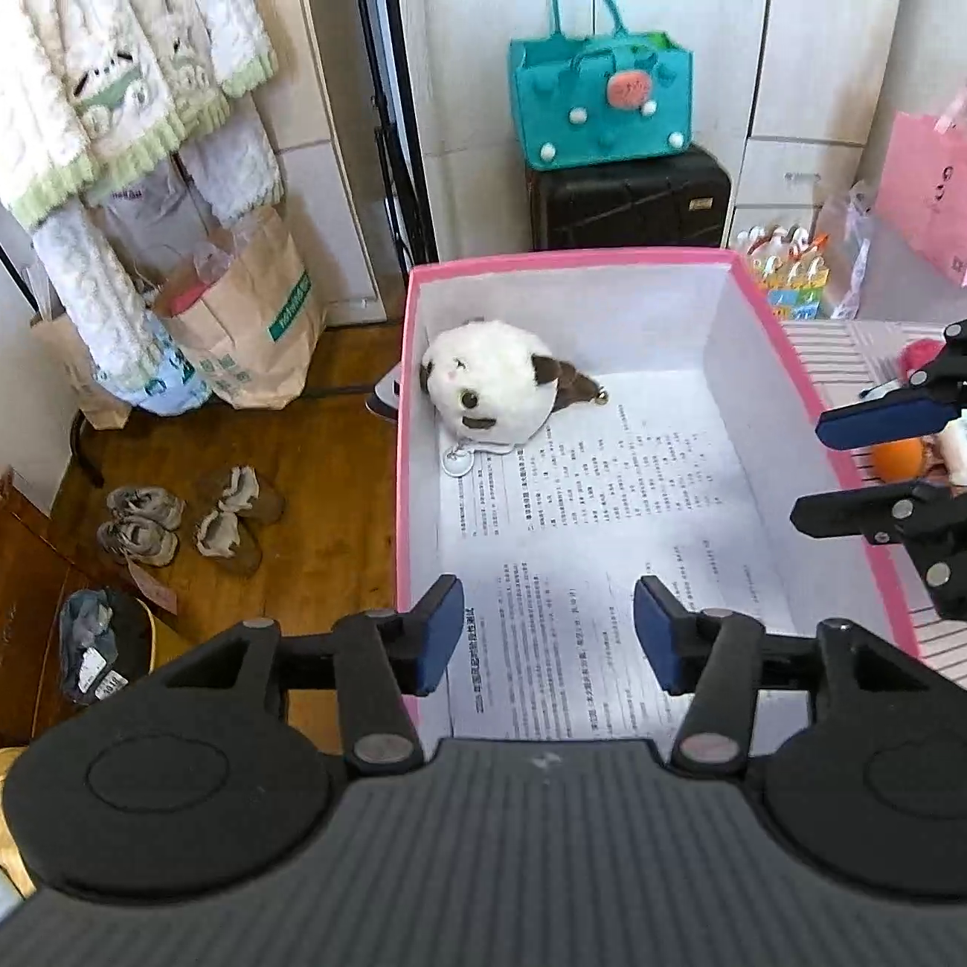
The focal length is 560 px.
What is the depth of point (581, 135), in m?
0.788
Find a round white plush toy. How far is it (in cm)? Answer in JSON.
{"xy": [492, 381], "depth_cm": 29.7}
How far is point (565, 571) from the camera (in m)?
0.315
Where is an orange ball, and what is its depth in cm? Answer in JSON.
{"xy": [897, 461], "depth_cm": 32.8}
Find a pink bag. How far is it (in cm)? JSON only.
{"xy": [942, 193], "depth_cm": 75.1}
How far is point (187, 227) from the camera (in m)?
0.997
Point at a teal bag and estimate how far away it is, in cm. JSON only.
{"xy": [599, 99], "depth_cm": 73.6}
